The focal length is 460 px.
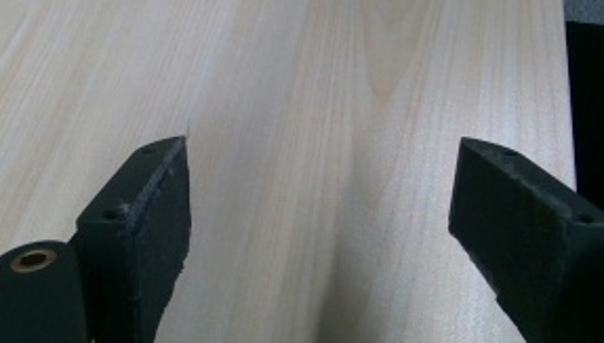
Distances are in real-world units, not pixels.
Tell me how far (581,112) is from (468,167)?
269mm

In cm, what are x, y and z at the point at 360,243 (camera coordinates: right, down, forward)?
(2.0, 2.4, 15.7)

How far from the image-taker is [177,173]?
3.71 inches

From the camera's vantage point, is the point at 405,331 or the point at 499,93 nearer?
the point at 405,331

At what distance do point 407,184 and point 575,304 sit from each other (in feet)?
0.304

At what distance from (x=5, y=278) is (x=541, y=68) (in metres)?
0.189

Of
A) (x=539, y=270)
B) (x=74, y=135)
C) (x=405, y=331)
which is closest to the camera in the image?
(x=539, y=270)

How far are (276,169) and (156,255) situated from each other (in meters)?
0.089

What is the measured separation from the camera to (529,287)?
0.079 m

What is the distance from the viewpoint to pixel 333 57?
0.185 meters

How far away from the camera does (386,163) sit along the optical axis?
6.59 inches

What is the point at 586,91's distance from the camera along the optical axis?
321 mm

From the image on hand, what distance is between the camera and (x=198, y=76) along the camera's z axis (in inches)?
7.17

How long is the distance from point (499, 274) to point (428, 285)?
66 mm

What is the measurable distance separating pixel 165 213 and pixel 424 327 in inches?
3.83

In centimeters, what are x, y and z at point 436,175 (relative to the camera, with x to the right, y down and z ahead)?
(4.8, 0.1, 16.5)

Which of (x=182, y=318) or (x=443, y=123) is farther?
(x=443, y=123)

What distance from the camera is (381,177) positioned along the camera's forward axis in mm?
165

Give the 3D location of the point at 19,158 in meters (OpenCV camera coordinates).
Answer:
(-0.108, -0.005, 0.169)

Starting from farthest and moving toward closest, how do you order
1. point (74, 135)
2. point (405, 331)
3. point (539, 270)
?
point (74, 135) → point (405, 331) → point (539, 270)

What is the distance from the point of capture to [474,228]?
95 millimetres

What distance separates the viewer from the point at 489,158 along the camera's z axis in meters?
0.090

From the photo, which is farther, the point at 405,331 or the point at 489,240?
the point at 405,331
